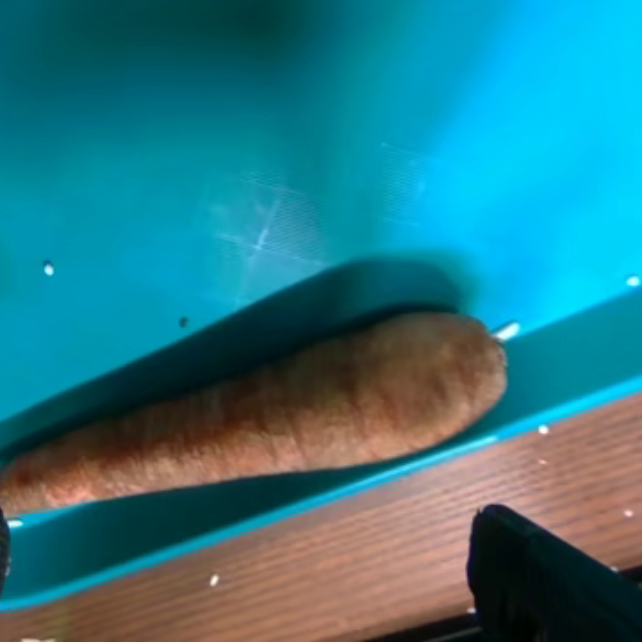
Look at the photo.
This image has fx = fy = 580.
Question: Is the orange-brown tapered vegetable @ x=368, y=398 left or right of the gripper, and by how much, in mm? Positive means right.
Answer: 24

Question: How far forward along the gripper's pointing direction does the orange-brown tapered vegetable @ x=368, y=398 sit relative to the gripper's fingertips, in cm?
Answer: 2

